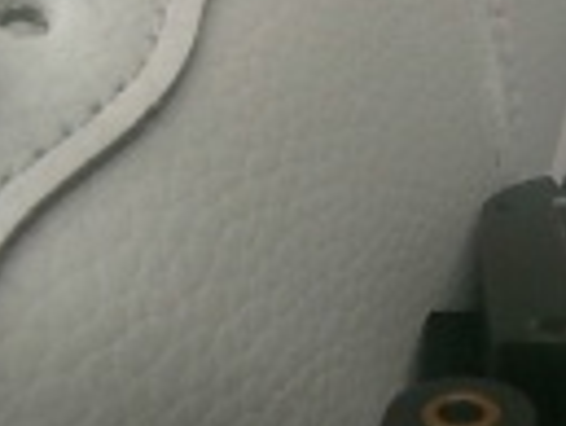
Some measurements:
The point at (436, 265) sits 9.4 centimeters from the camera.
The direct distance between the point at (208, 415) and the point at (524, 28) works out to 5.9 centimeters.
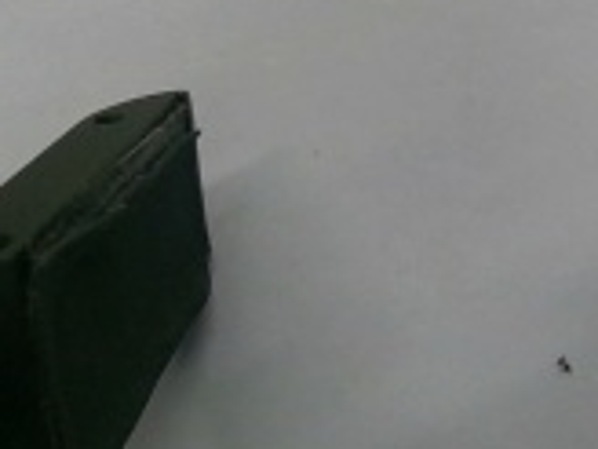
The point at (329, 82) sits 11.5 centimeters from the camera.
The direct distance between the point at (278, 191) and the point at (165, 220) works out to 2.6 centimeters.
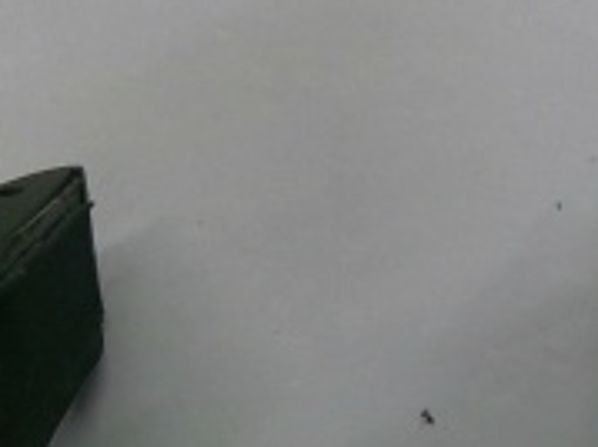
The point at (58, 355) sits 8.4 centimeters from the camera.
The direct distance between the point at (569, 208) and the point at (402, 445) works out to 4.5 centimeters.
